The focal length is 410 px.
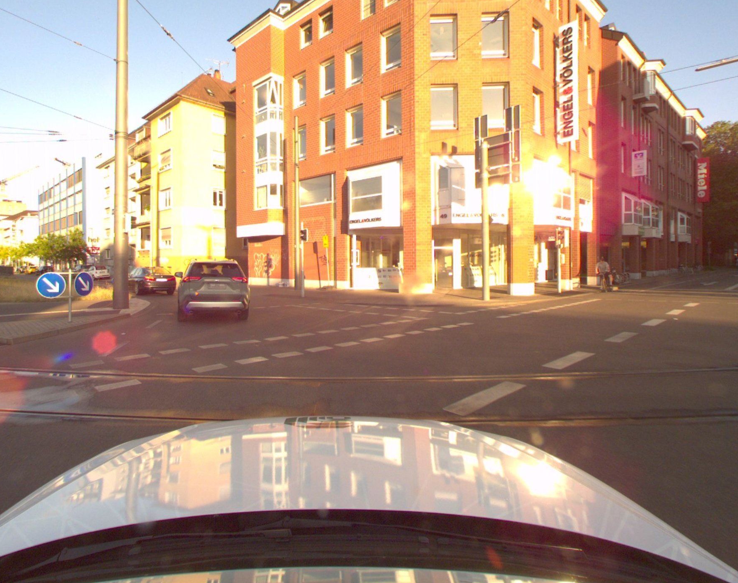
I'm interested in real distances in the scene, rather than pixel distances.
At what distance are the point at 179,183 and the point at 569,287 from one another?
28.3 m

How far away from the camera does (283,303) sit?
52.1 ft

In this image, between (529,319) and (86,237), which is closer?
(529,319)

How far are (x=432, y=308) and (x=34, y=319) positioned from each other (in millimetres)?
11571

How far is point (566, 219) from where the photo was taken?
21.7 metres

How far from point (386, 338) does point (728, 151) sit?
7155 cm

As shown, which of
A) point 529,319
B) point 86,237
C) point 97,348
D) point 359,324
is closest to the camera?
point 97,348

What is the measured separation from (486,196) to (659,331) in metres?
10.5

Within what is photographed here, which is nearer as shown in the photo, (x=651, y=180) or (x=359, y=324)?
(x=359, y=324)

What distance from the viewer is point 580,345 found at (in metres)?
7.78

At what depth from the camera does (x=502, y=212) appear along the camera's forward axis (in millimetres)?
19438

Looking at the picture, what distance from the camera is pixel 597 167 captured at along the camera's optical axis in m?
26.6

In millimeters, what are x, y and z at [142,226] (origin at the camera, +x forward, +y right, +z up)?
(35903, -21664, 6097)

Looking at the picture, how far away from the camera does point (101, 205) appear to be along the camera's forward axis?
50480mm

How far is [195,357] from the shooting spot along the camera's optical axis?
20.3 feet

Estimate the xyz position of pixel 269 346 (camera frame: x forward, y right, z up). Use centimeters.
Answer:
(716, -181, -97)

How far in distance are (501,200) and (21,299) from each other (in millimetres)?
21733

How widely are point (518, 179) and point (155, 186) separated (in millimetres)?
30788

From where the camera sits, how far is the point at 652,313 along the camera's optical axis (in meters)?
12.6

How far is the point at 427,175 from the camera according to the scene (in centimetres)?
1930

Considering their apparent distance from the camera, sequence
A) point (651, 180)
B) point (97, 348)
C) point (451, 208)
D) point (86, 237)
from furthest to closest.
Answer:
1. point (86, 237)
2. point (651, 180)
3. point (451, 208)
4. point (97, 348)

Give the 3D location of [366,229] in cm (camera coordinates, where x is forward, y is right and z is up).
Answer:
(2208, -27, 332)

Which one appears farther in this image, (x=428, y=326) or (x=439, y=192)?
(x=439, y=192)
